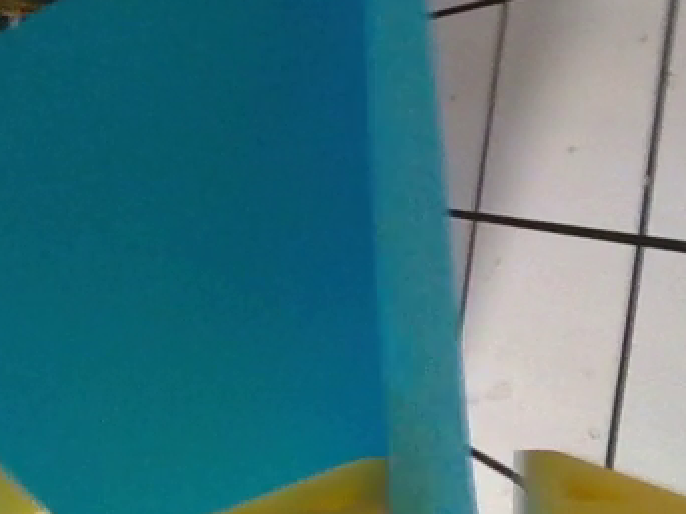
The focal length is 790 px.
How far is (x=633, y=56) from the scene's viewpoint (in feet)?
0.892

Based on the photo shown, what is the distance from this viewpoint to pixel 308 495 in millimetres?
82

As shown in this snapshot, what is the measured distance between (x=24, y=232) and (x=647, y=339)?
0.693 ft

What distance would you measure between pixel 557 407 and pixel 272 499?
0.233 metres

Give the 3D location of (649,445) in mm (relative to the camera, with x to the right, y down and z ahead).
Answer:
(101, 62, 253)

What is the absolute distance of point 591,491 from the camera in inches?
3.04

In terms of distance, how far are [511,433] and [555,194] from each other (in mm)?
98

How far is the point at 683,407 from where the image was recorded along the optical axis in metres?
0.243

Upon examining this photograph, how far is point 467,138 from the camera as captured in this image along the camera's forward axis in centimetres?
36.3

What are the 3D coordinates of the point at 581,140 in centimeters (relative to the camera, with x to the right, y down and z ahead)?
(9.2, -4.5, 29.3)

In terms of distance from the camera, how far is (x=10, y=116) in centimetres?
10.0

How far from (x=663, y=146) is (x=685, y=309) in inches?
2.22

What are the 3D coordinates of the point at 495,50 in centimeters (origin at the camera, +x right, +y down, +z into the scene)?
(6.9, -9.4, 34.7)

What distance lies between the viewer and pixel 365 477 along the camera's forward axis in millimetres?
84

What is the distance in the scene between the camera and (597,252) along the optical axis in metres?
0.281

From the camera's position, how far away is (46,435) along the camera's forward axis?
0.120m

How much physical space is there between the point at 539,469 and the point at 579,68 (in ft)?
0.805
